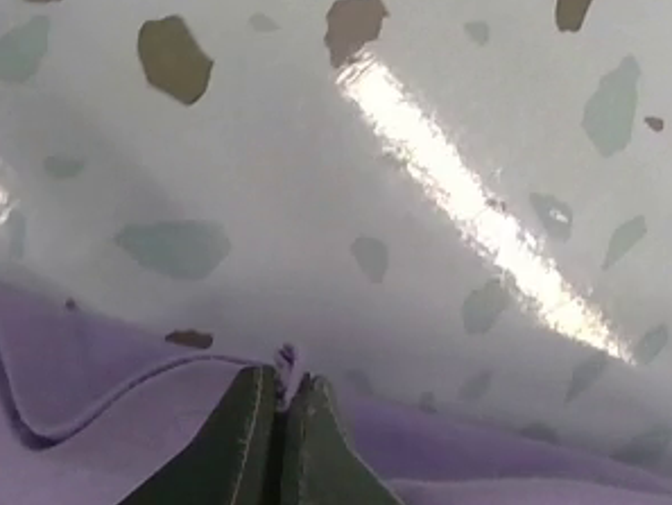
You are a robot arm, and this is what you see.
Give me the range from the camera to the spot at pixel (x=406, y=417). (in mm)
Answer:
214 millimetres.
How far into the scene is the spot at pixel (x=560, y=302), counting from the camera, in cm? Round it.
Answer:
21 centimetres.
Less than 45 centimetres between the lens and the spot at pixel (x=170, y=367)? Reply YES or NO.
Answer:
YES.
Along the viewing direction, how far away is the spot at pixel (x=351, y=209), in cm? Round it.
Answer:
20 centimetres.
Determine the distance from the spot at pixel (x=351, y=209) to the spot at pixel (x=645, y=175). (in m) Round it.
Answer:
0.07 metres.
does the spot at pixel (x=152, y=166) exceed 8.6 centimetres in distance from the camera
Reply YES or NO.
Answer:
YES.
